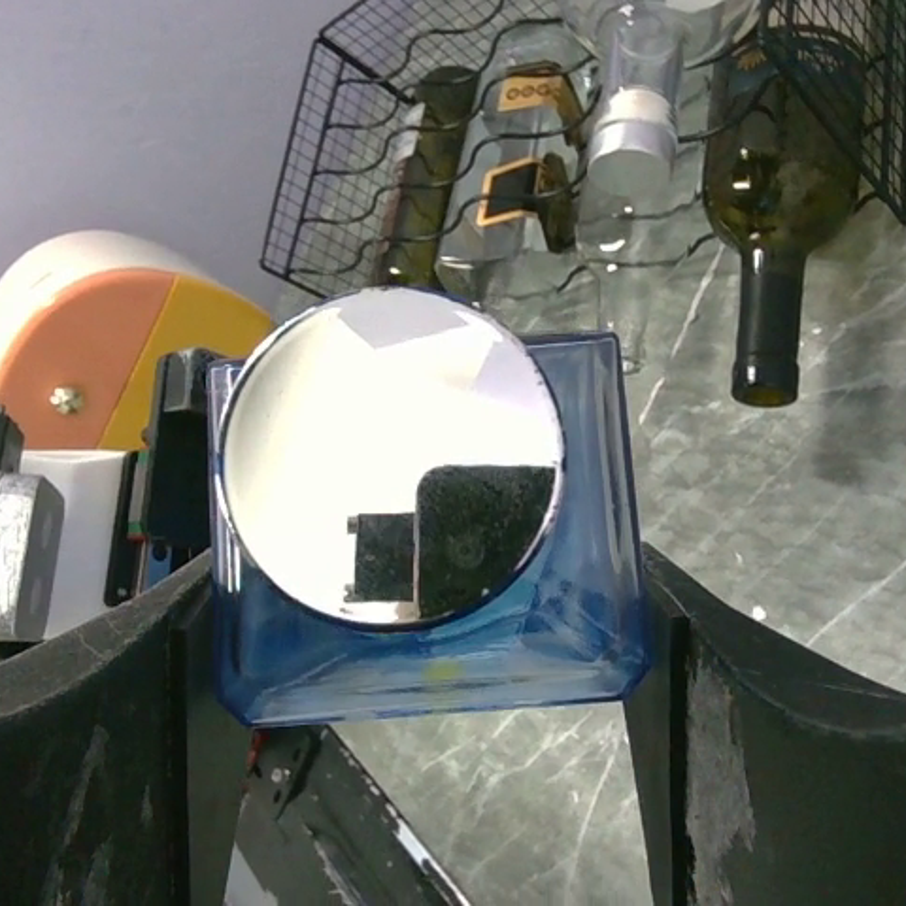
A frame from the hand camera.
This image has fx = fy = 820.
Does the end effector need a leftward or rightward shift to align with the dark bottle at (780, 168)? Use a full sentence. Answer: To center on the dark bottle at (780, 168), the arm must translate right.
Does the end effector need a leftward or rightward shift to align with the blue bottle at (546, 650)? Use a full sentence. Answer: To center on the blue bottle at (546, 650), the arm must translate right.
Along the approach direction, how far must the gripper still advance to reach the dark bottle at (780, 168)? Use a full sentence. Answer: Moving straight along its axis, the tool tip reaches the level of the dark bottle at (780, 168) after 26.4 centimetres.
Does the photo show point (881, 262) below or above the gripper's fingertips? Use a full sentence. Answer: Point (881, 262) appears above the gripper's fingertips in the photo.
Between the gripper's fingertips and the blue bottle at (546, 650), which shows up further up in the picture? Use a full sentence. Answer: In the picture, the gripper's fingertips appear further up.
